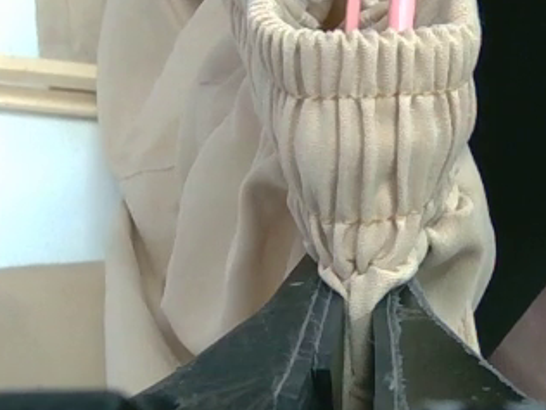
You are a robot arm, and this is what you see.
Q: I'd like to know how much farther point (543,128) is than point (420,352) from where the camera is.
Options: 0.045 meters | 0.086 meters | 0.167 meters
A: 0.167 meters
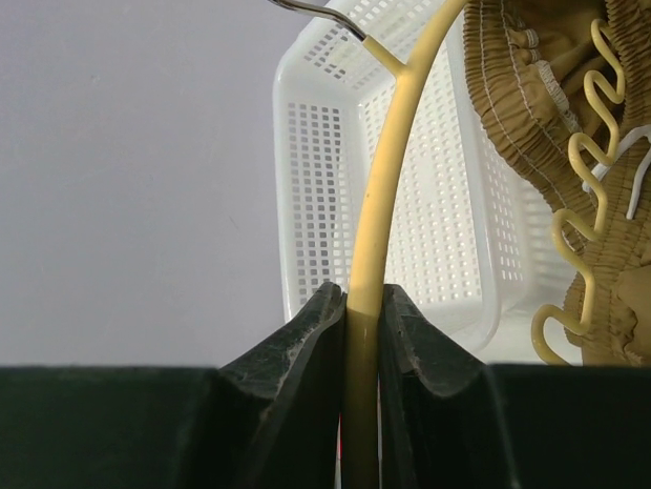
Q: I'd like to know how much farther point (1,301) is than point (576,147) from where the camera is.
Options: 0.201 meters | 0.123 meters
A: 0.201 meters
